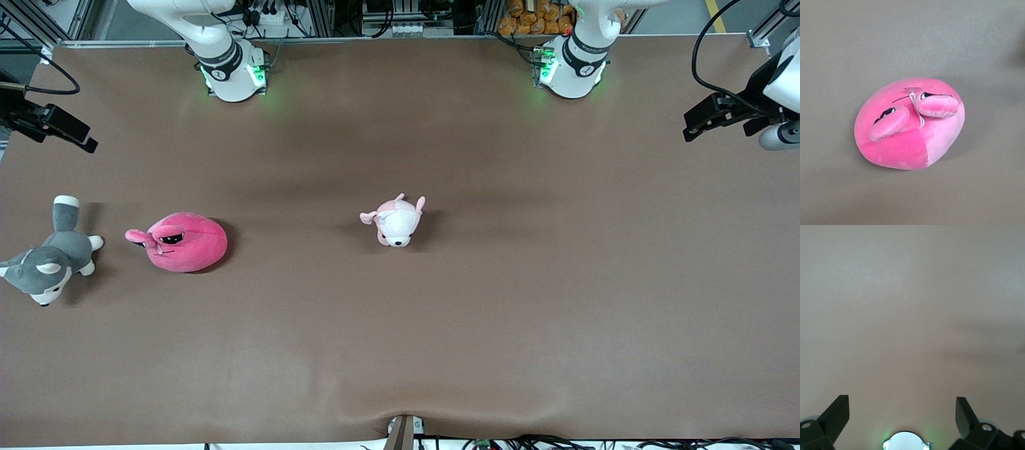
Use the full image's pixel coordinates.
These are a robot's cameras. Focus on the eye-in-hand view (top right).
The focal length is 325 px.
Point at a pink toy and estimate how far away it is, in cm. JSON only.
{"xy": [909, 127], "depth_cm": 46.1}
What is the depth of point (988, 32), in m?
0.586
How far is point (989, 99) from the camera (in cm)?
60.6
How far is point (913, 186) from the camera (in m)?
0.636
